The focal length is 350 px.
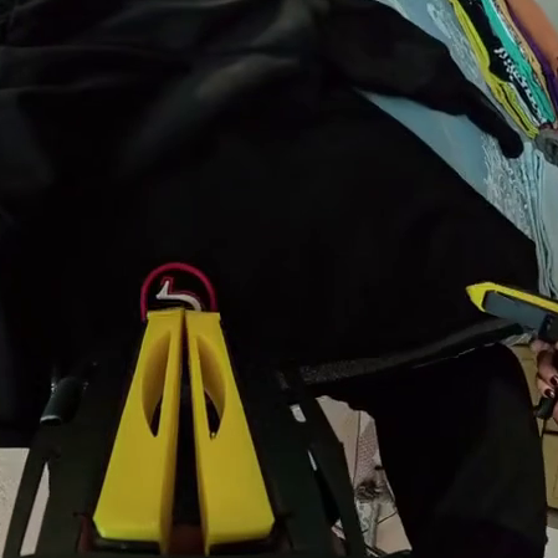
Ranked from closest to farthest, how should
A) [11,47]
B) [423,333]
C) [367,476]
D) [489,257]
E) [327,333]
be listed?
[11,47] → [327,333] → [423,333] → [489,257] → [367,476]

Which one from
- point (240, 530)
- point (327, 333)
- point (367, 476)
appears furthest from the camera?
point (367, 476)

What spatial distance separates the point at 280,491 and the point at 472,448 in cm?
48.2

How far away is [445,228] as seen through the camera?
1.391 feet

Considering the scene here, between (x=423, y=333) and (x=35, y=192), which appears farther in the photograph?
(x=423, y=333)

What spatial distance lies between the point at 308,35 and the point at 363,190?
142 millimetres

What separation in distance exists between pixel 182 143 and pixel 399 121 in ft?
1.06

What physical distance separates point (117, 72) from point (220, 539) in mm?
248

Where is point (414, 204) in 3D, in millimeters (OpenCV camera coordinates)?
(151, -83, 381)

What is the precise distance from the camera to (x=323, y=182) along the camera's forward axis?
0.29 meters

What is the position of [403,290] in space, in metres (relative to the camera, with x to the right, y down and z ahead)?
(0.124, 0.008, 0.345)

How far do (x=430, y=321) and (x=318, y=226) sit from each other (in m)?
0.19

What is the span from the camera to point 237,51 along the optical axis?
242 mm

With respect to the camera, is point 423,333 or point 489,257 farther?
point 489,257

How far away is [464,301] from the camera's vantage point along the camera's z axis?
1.419 feet

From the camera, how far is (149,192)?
0.667 feet

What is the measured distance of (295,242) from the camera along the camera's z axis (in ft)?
0.86

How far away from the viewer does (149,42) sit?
0.712 feet

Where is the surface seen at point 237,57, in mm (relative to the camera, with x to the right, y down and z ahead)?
(-21, -168, 240)

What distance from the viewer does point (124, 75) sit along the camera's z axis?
7.69 inches

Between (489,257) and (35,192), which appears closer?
(35,192)

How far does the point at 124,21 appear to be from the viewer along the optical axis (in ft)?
0.68

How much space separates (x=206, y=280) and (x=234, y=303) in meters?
0.03
